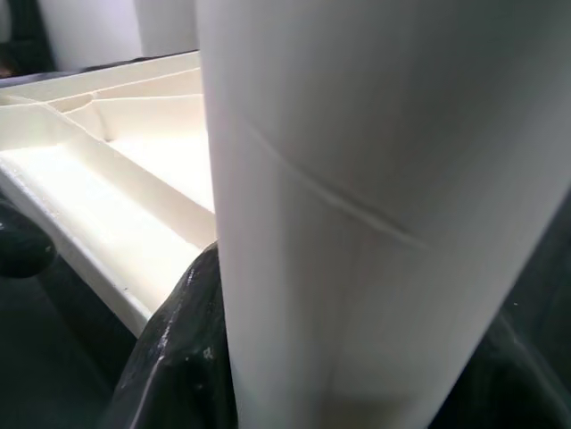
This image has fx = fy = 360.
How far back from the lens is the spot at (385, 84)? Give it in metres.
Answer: About 0.041 metres
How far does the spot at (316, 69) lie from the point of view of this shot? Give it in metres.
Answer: About 0.042 metres
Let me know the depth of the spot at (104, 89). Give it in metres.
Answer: About 0.248 metres
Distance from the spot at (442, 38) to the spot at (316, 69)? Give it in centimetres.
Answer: About 1.4 centimetres
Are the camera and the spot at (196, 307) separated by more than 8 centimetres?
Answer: No
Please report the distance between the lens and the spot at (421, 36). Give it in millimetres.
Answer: About 38 millimetres
